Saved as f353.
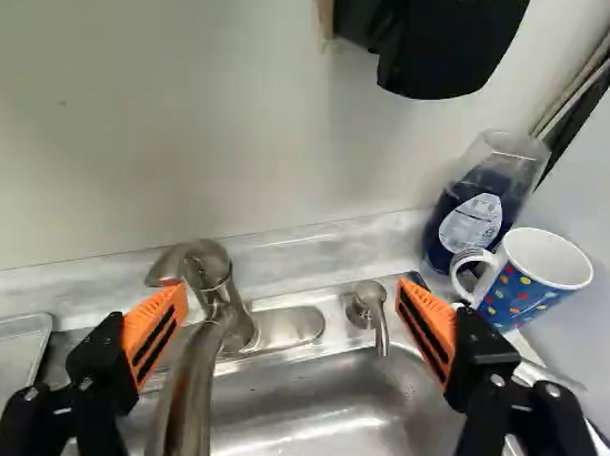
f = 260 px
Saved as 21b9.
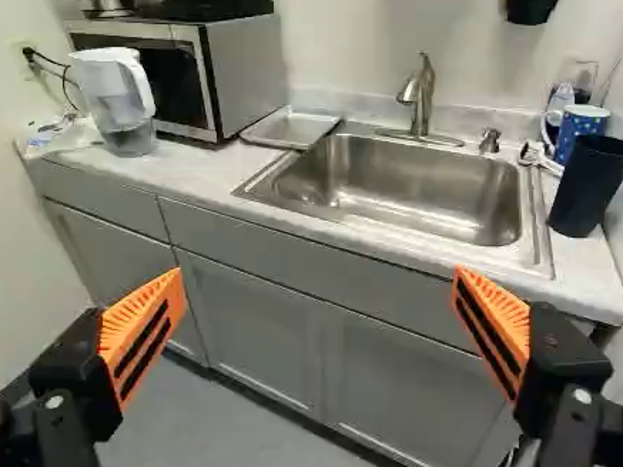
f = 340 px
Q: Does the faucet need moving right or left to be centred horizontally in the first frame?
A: right
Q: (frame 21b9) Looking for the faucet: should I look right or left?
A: right
